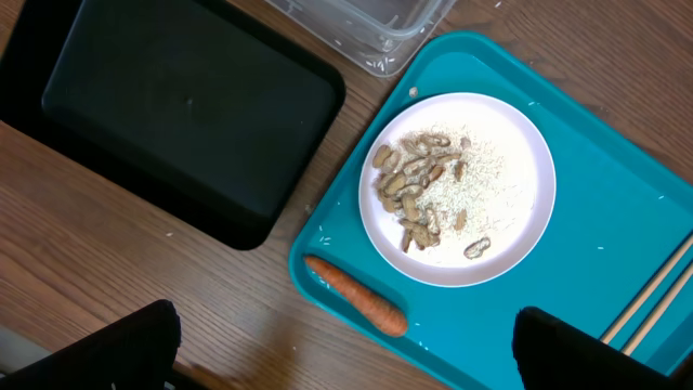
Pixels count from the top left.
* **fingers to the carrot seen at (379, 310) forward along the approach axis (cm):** 19.4
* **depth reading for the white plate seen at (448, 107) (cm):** 33.2
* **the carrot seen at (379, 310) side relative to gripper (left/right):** right
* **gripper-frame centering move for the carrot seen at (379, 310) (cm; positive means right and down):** (3.1, 18.4)
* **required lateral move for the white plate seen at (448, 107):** right
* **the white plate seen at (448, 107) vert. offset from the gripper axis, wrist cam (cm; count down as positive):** -0.1
